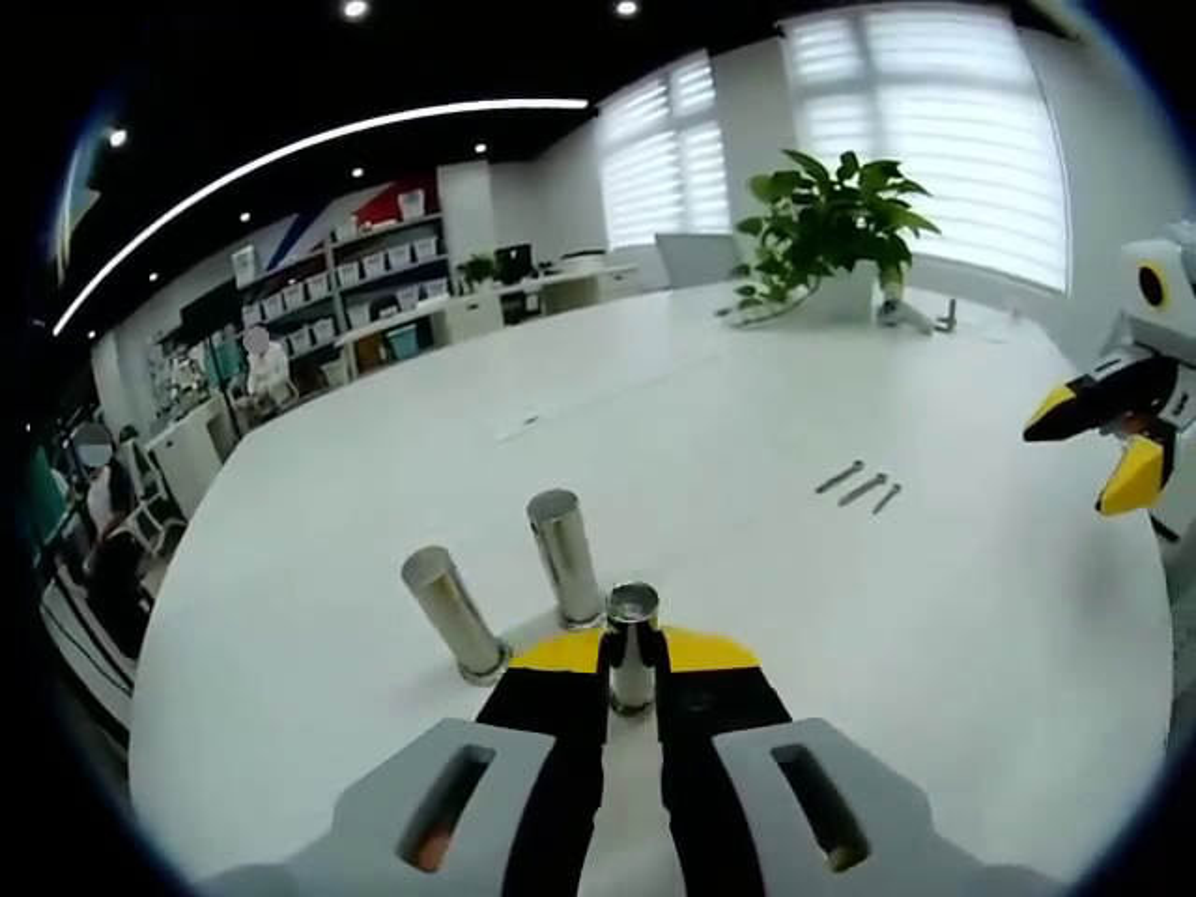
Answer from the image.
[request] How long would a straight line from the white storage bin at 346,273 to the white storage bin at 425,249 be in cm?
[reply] 102.1 cm
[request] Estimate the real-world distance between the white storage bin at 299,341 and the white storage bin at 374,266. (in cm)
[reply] 126.7 cm
